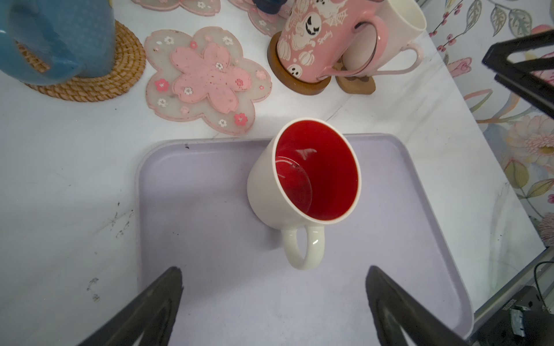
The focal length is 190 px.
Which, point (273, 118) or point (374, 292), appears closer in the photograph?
point (374, 292)

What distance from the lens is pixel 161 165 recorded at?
18.6cm

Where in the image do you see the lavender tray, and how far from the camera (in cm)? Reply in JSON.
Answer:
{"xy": [203, 215], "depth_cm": 18.7}

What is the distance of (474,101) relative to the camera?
55.4cm

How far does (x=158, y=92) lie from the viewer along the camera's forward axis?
21.2 centimetres

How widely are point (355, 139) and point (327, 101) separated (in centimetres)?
7.2

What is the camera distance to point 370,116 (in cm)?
34.4

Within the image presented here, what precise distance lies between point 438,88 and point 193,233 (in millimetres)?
624

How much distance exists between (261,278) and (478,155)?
56.1 cm

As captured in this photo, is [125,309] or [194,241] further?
[194,241]

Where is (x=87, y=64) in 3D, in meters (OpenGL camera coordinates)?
(-0.163, 0.084, -0.169)

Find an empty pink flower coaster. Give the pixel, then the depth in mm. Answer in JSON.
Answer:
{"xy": [206, 78], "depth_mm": 241}

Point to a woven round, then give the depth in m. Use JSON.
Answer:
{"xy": [104, 81], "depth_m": 0.192}

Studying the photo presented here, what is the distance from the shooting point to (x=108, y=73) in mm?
195

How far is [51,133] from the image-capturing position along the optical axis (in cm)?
16.6

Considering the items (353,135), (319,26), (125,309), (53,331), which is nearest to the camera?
(125,309)

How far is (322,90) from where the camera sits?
309 mm

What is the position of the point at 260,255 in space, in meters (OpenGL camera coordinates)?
(-0.014, -0.082, -0.195)

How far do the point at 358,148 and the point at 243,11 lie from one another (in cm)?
26.8

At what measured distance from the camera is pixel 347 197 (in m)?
0.169
